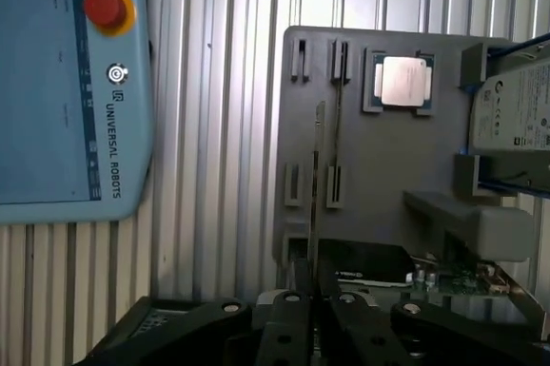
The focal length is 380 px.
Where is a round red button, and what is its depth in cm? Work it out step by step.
Position in the image: (105, 8)
Edges: (84, 7), (125, 7)
Size in pixels = 125 - 84 = 41 px
Physical size ≈ 2.9 cm
Depth = focal length · physical size / size in pixels = 380 · 2.9 / 41 = 26.9 cm
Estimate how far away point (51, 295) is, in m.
0.35
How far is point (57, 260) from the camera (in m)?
0.35
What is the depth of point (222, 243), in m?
0.35
